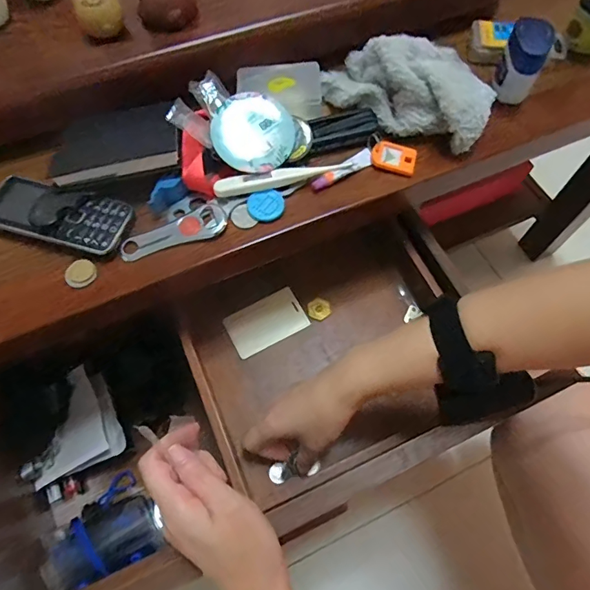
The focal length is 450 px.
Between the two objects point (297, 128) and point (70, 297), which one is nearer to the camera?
point (70, 297)

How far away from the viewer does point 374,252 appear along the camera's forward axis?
499 mm

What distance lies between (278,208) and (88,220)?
0.517ft

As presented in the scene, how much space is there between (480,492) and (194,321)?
1.568ft

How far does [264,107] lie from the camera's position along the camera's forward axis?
1.290 feet

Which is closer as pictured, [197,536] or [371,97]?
[197,536]

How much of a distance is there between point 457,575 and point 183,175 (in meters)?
0.636

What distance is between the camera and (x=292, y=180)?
0.383 m

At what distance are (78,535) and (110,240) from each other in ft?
1.079

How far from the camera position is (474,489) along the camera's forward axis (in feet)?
2.095

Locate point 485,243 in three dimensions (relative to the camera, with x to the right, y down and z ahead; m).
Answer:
(0.385, -0.104, 0.901)

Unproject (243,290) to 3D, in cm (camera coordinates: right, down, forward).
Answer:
(-5.8, -0.5, 50.0)

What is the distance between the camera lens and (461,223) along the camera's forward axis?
2.838ft

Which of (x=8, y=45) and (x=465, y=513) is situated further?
(x=465, y=513)

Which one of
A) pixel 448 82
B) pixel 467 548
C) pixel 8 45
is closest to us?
pixel 448 82

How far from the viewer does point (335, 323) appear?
0.504 m

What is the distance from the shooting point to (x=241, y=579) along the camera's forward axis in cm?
26.9

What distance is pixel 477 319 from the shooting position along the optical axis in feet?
0.939

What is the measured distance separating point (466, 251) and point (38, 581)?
2.685 ft

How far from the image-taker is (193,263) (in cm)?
37.1

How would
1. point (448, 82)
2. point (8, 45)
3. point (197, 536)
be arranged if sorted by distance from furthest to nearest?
1. point (8, 45)
2. point (448, 82)
3. point (197, 536)

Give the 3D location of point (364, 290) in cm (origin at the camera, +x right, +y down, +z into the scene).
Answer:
(7.9, -0.5, 50.4)

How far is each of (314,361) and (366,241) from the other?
0.146m
